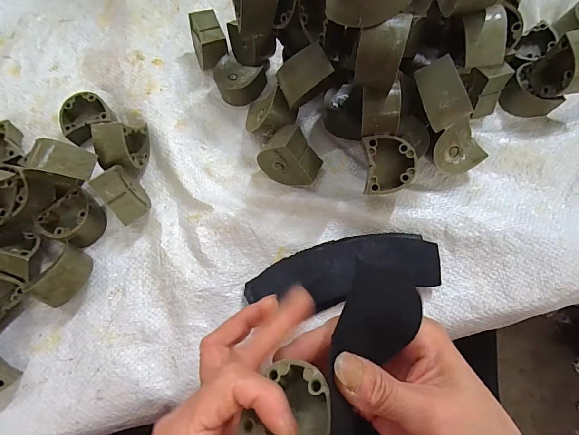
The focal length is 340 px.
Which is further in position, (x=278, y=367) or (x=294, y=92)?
(x=294, y=92)

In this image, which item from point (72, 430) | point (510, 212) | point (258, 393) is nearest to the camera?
point (258, 393)

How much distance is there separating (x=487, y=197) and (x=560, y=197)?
2.46 inches

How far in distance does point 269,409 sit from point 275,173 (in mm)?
199

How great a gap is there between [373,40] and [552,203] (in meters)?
0.22

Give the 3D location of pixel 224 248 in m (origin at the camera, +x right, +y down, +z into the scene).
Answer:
(-0.055, 0.026, 0.289)

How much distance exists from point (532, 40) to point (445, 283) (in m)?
0.26

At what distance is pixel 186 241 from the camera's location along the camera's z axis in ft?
0.97

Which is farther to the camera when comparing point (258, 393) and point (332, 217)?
point (332, 217)

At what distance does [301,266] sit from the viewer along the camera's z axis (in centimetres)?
27.6

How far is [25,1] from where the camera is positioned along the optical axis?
0.41 m

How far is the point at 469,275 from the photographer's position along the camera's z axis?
279 mm

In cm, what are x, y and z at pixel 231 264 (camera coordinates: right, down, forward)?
(-4.8, 3.9, 28.4)

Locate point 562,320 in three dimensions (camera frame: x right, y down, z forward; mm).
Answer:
(723, 271, 909)

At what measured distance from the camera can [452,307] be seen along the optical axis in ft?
0.90

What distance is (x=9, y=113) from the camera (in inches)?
13.79

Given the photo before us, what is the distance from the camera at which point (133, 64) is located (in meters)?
0.35

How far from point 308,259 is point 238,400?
13.8 cm

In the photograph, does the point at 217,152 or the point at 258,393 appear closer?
the point at 258,393

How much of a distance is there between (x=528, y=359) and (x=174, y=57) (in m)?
1.06

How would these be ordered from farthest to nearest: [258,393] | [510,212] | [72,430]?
[510,212], [72,430], [258,393]

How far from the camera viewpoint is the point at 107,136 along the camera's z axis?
0.28 metres

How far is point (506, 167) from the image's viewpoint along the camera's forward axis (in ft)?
1.00
